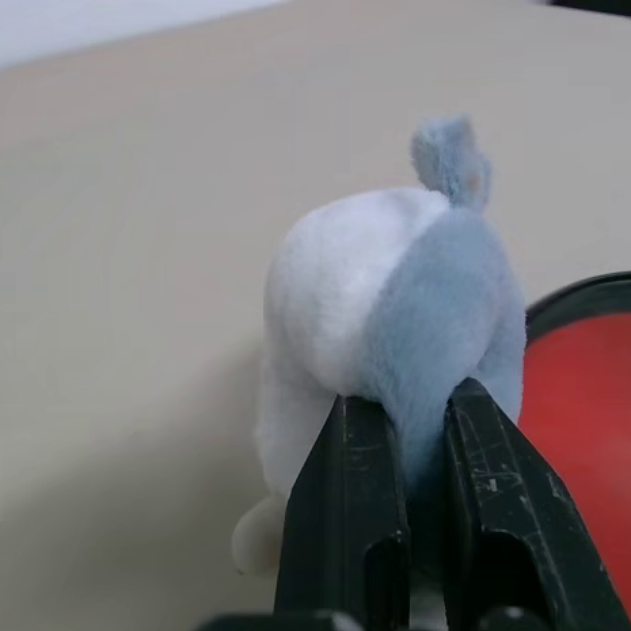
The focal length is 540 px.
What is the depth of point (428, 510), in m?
0.075
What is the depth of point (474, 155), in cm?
10.5
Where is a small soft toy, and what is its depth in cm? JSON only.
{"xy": [394, 295], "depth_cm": 7.8}
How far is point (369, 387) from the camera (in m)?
0.077
